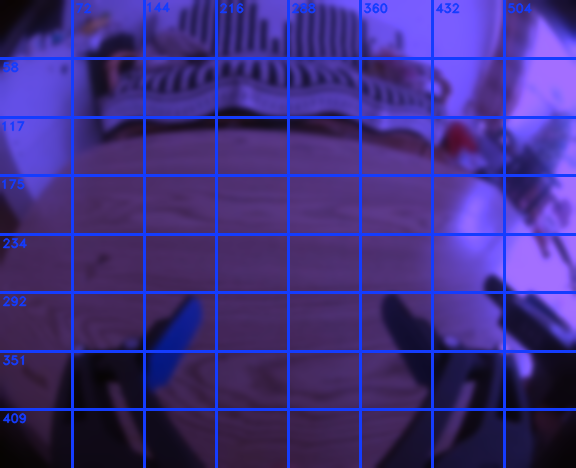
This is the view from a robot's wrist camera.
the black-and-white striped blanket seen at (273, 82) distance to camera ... 27.6 inches
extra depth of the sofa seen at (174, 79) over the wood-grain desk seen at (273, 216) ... 15.1 inches
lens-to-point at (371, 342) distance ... 6.5 inches
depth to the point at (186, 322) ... 3.6 inches
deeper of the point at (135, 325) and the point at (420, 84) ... the point at (420, 84)
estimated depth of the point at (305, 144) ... 14.0 inches
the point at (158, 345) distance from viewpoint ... 2.5 inches
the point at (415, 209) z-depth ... 11.3 inches
